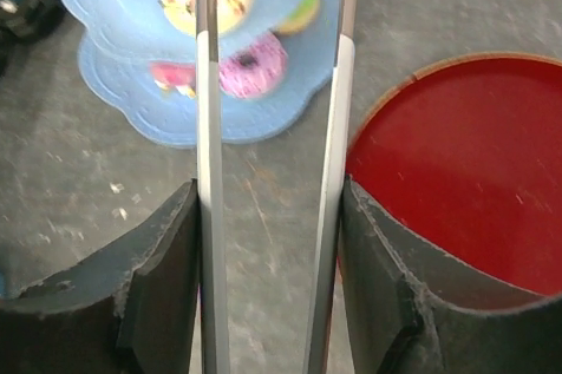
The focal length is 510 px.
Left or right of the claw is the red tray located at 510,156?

Right!

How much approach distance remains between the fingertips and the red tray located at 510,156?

About 185 millimeters along the axis.

